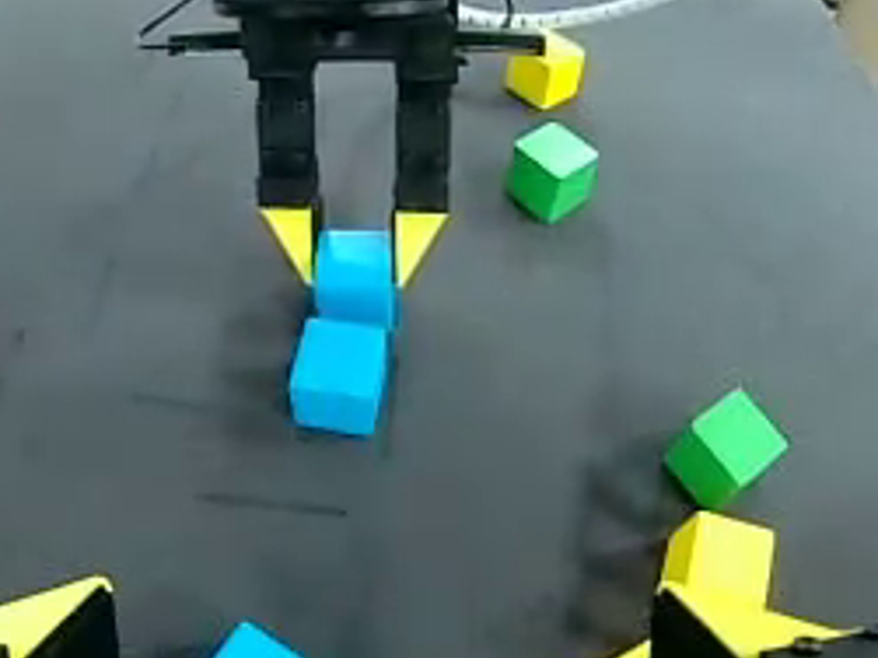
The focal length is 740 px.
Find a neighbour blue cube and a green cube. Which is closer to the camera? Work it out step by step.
Neighbour blue cube: pixel (358, 292), depth ≈ 28.2 cm
Green cube: pixel (550, 166), depth ≈ 32.2 cm
Compare the depths: 28.2 < 32.2
Closer to the camera: neighbour blue cube
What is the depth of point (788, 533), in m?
0.251
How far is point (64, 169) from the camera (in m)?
0.360
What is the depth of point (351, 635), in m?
0.232
